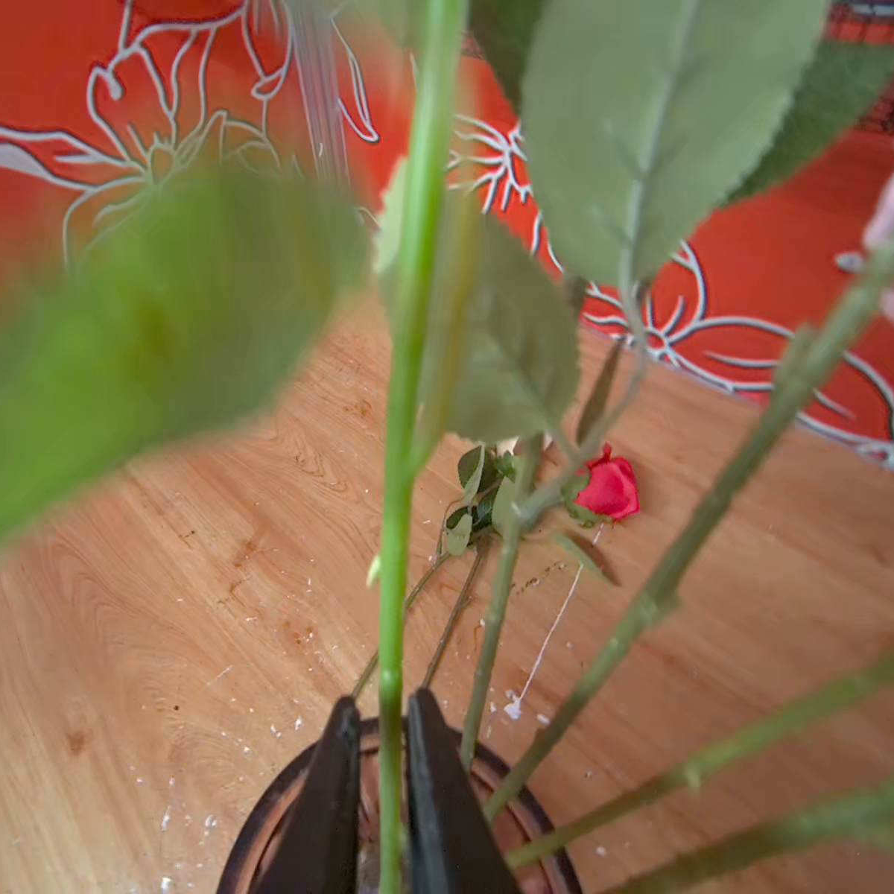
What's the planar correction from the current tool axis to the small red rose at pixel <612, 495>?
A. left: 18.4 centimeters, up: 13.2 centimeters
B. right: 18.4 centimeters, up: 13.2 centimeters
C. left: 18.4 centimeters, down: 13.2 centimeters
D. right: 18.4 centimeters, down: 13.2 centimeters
D
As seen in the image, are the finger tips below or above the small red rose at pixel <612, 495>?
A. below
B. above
A
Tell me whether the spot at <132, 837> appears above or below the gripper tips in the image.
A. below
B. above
A
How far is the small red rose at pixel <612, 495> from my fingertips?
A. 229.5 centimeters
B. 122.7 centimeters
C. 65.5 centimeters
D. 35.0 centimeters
D
